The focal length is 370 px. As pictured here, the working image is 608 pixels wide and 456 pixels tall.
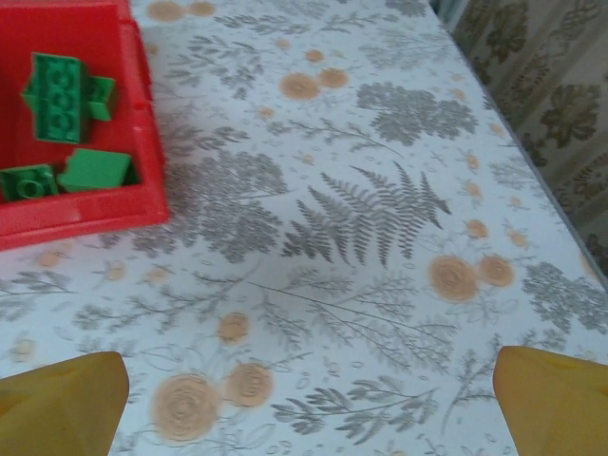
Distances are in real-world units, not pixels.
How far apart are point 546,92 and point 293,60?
284mm

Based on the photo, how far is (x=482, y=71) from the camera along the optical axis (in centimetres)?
50.4

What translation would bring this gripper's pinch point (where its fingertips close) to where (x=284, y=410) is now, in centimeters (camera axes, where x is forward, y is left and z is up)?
(14.1, 1.5, -8.1)

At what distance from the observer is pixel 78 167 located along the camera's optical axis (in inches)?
10.24

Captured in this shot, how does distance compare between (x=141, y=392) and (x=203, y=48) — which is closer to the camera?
(x=141, y=392)

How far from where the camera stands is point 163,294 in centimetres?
25.9

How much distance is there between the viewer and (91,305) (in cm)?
24.9

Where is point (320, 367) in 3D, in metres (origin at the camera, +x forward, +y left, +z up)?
(0.250, -0.009, -0.094)

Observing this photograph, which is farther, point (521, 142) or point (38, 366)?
point (521, 142)

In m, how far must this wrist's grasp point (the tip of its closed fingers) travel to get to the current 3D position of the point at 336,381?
0.169

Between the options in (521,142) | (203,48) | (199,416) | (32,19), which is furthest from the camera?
(521,142)

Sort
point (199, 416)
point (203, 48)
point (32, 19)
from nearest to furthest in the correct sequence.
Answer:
1. point (199, 416)
2. point (32, 19)
3. point (203, 48)

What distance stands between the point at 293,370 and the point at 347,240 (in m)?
0.109

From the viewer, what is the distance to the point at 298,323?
26.3cm

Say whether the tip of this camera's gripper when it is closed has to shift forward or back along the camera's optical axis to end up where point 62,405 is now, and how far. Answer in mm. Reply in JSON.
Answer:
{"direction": "back", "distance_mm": 22}

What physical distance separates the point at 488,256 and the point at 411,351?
113 mm

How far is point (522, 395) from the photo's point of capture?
8.4cm

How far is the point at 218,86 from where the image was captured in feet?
1.196

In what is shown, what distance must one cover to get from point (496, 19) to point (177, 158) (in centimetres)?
43.3

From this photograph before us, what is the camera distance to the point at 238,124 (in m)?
0.344

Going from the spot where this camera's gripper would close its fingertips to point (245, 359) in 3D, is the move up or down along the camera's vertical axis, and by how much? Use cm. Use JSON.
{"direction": "down", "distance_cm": 5.2}

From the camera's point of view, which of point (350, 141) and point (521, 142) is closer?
point (350, 141)

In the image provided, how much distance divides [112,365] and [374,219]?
0.252 metres

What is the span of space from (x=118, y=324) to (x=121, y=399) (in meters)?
0.174

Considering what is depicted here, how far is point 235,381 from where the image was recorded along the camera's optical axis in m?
0.238

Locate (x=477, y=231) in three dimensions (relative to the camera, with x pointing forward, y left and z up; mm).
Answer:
(323, -149, -3)

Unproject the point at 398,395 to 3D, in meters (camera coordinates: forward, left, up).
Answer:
(0.248, -0.062, -0.113)
